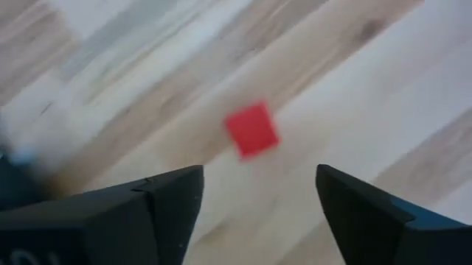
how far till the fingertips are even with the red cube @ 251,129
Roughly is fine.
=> Around 2in forward.
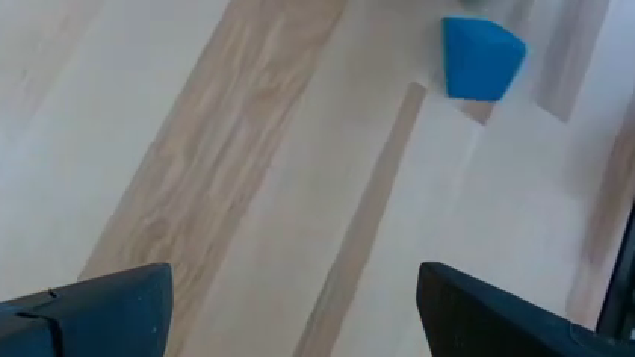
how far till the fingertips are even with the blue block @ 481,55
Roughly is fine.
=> Around 6in forward.
